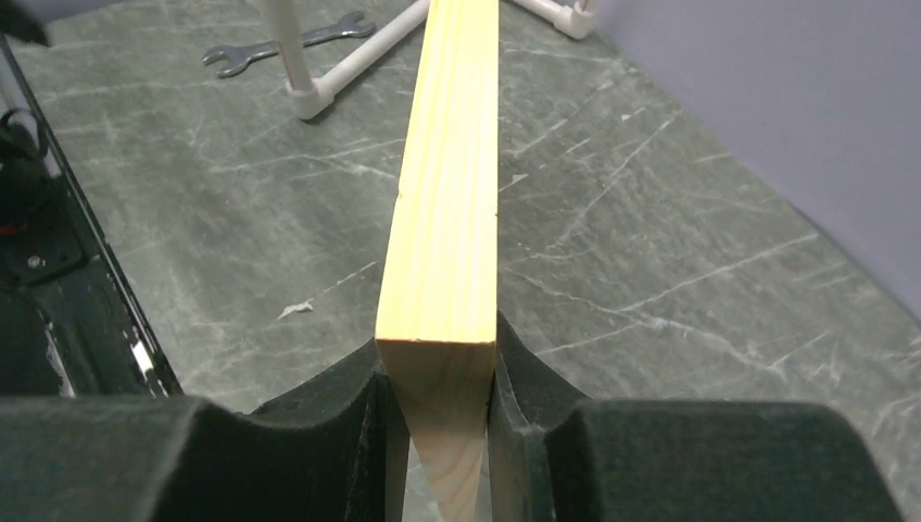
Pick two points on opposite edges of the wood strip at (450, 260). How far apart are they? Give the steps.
True span ~ 2.2 cm
Endpoints: (387, 259), (497, 261)
Apparent span = sqrt((497 - 387)**2 + (261 - 259)**2) = 110 px
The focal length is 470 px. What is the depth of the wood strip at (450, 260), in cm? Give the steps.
Depth = focal length * true span / apparent span = 470 * 2.2 / 110 = 9.4 cm
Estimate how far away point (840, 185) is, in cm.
56.3
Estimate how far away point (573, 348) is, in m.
0.49
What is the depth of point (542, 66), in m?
0.67
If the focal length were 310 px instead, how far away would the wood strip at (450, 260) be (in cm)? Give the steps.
Depth = focal length * true span / apparent span = 310 * 2.2 / 110 = 6.2 cm
